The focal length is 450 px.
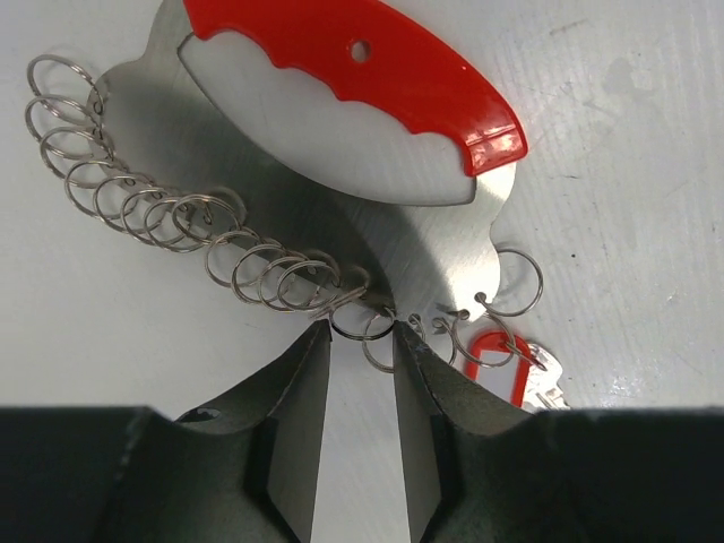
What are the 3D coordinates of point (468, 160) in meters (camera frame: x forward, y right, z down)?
(0.141, 0.033, -0.038)

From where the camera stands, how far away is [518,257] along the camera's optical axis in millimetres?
151

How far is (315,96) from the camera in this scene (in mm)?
140

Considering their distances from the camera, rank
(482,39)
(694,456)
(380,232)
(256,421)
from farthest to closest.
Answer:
(380,232), (482,39), (256,421), (694,456)

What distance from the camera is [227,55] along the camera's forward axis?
139 mm

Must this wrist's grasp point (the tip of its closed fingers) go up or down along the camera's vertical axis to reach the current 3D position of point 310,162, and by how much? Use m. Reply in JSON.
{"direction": "up", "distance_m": 0.056}

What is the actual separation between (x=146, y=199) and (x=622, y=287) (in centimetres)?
16.9

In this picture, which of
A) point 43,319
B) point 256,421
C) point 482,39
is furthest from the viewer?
point 43,319

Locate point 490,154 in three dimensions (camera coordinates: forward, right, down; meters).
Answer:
(0.139, 0.039, -0.039)

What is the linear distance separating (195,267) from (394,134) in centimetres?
8.6

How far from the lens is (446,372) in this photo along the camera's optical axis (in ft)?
0.320

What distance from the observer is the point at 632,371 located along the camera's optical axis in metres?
0.161

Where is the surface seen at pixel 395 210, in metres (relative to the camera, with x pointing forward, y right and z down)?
(0.150, 0.010, -0.023)

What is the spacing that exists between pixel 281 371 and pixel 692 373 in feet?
0.494

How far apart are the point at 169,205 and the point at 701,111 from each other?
0.569 feet

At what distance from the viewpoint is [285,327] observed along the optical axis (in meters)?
0.168

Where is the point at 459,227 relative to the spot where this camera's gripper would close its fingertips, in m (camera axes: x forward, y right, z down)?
(0.000, 0.034, -0.034)

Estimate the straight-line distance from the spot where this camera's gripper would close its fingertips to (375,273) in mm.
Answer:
21

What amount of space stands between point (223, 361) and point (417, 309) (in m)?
0.080

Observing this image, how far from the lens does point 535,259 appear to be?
15.1 centimetres

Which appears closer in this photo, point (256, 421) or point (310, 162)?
point (256, 421)

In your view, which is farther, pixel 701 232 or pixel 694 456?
pixel 701 232

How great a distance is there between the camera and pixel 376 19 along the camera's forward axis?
0.423 ft

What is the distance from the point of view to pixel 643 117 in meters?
0.133

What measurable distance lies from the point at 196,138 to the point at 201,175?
0.49 inches

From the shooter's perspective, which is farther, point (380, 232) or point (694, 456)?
point (380, 232)

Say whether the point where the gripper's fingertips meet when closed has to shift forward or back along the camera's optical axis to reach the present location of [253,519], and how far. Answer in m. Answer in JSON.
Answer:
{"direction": "back", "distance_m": 0.089}
